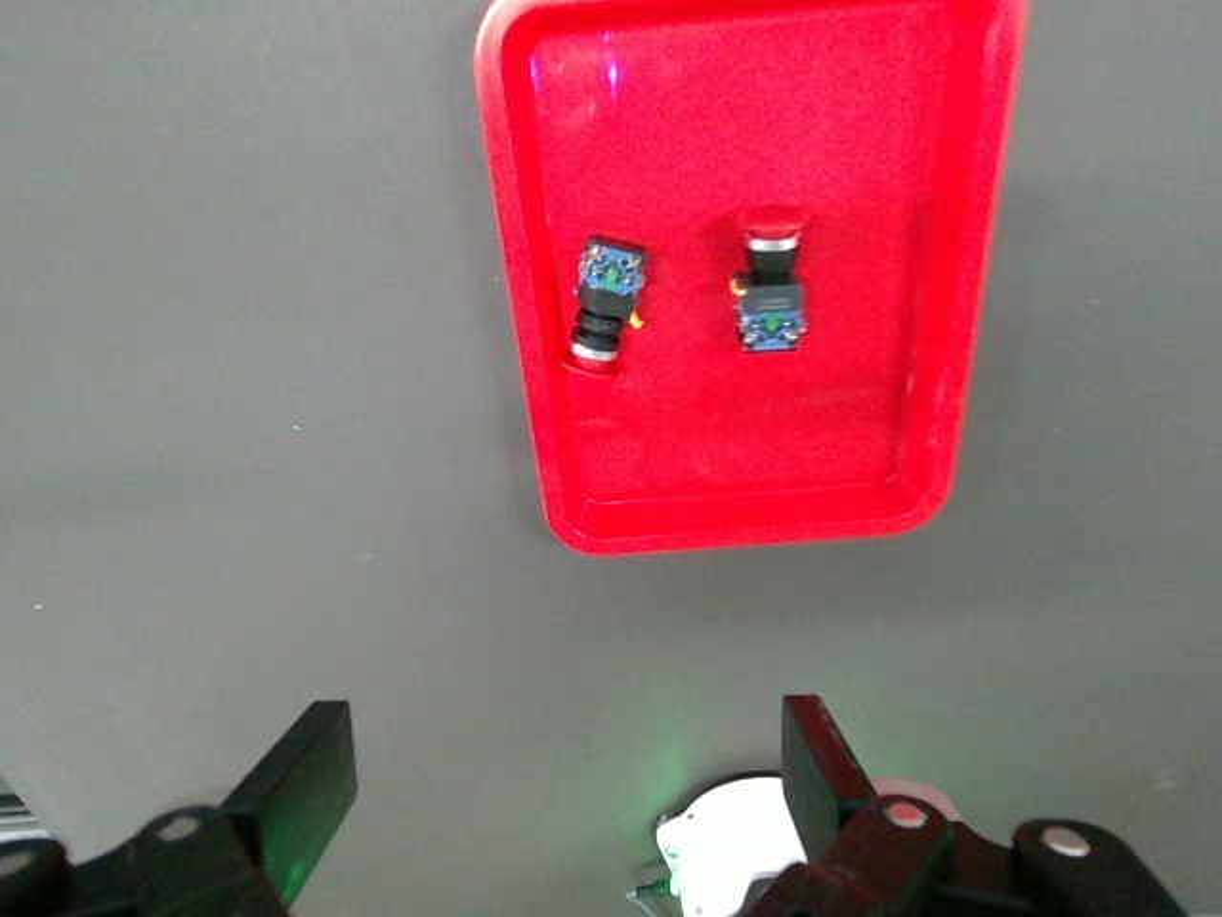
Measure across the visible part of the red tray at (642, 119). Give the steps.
Physical span ~ 26.9 cm
Edges: (508, 277), (984, 277)
Span in pixels = 984 - 508 = 476 px
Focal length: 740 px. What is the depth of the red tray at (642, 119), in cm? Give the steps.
Depth = focal length * physical span / span in pixels = 740 * 26.9 / 476 = 41.8 cm
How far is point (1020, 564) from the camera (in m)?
0.543
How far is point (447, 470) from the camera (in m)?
0.504
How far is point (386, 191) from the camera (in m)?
0.414
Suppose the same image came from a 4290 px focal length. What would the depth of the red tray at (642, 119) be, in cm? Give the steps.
Depth = focal length * physical span / span in pixels = 4290 * 26.9 / 476 = 242.4 cm
